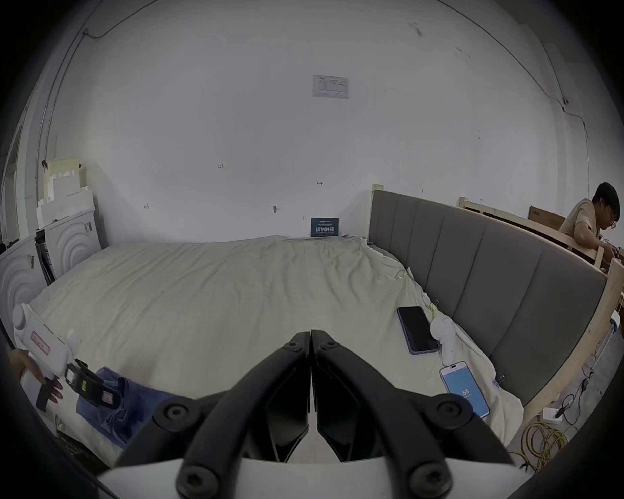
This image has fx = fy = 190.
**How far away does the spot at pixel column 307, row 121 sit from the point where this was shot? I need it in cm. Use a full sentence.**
The camera sees the spot at pixel column 307, row 121 at a depth of 99.1 centimetres.

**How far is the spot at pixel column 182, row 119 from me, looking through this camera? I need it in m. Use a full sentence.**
The z-distance from the camera to the spot at pixel column 182, row 119 is 0.876 metres.

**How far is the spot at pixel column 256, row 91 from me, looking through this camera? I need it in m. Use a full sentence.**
The camera sees the spot at pixel column 256, row 91 at a depth of 0.883 metres.

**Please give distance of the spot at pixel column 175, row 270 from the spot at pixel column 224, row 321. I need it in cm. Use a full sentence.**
The distance from the spot at pixel column 175, row 270 to the spot at pixel column 224, row 321 is 46.3 centimetres.

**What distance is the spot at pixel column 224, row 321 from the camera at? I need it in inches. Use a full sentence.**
The range from the camera to the spot at pixel column 224, row 321 is 18.6 inches.

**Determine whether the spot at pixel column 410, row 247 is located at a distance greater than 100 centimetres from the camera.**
no

